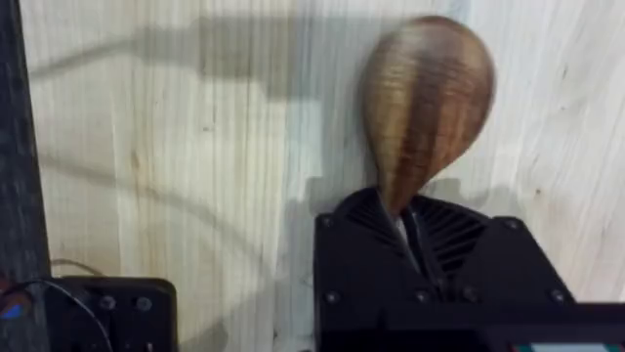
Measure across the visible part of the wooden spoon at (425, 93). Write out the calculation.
True size ≈ 7.1 cm
Endpoints: (371, 145), (480, 41)
Size in the image = √((480 - 371)² + (145 - 41)²) = 151 px
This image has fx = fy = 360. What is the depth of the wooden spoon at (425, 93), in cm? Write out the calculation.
Depth = focal length × true size / size in the image = 360 × 7.1 / 151 = 16.9 cm
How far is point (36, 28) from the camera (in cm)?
17.3
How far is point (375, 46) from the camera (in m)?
0.19
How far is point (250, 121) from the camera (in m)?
0.19
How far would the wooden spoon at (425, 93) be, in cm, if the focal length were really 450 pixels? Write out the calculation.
Depth = focal length × true size / size in the image = 450 × 7.1 / 151 = 21.2 cm
